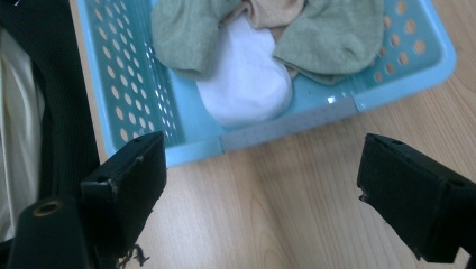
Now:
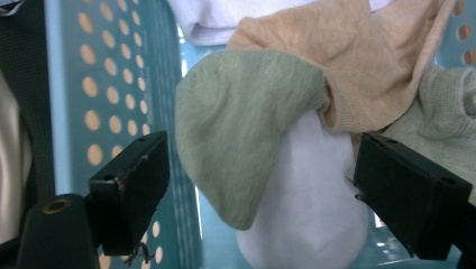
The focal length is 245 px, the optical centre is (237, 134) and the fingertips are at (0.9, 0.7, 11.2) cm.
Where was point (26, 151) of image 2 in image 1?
[40, 95]
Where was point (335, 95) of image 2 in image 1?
[252, 1]
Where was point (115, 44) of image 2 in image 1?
out of view
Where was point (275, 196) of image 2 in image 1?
[225, 69]
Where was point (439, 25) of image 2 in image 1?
out of view
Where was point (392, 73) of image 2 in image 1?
out of view
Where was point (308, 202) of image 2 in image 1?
[247, 71]
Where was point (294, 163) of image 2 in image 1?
[234, 48]
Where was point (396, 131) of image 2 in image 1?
[297, 20]
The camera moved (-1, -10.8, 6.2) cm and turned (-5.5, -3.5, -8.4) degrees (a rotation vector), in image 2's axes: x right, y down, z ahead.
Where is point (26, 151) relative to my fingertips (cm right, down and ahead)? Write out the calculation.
In image 1: (40, 95)
Lens distortion: small
Corrected for the turn = (40, 95) rotated by (5.5, 3.5, 8.4) degrees = (68, 46)
Parallax in y = 46 − 151 = -105 px
Pixels from centre = 46 − 134 = -88 px
Depth = (focal length × move down − pixels from centre × move ahead) ÷ parallax = (245 × (-10.8) − (-88) × 6.2) ÷ (-105) = (-2646 − (-545.6)) ÷ (-105) = -2100.4 ÷ (-105) = 20.0 cm
Right of the camera ≈ -17.4 cm
Down from the camera ≈ 1.5 cm
From the fingertips = (right, down, depth) − fingertips = (-17.4, 1.5, 20.0) − (0.9, 0.7, 11.2) = (-18.3, 0.8, 8.8) cm
Between the fingers? no
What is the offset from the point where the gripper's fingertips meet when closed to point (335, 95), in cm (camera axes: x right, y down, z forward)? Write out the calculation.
In image 1: (252, 1)
Lens distortion: small
Corrected for the turn = (252, 1) rotated by (5.5, 3.5, 8.4) degrees = (291, -27)
Parallax in y = -27 − 95 = -122 px
Pixels from centre = -27 − 134 = -161 px
Depth = (focal length × move down − pixels from centre × move ahead) ÷ parallax = (245 × (-10.8) − (-161) × 6.2) ÷ (-122) = (-2646 − (-998.2)) ÷ (-122) = -1647.8 ÷ (-122) = 13.5 cm
Right of the camera = (x − centre x) × depth ÷ focal length = (335 − 237) × 13.5 ÷ 245 = 5.4 cm
Down from the camera = (y − centre y) × depth ÷ focal length = (95 − 134) × 13.5 ÷ 245 = -2.1 cm
From the fingertips = (right, down, depth) − fingertips = (5.4, -2.1, 13.5) − (0.9, 0.7, 11.2) = (4.5, -2.8, 2.3) cm
Between the fingers? no
